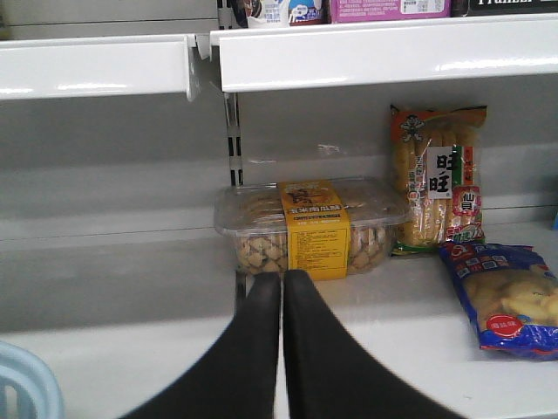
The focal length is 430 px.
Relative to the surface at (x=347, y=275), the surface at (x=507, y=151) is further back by 10.1 cm.
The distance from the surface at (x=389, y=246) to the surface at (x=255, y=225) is 17.6 cm.
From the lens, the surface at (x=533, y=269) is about 48.1 cm away.
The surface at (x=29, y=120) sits 59.8 cm from the camera.
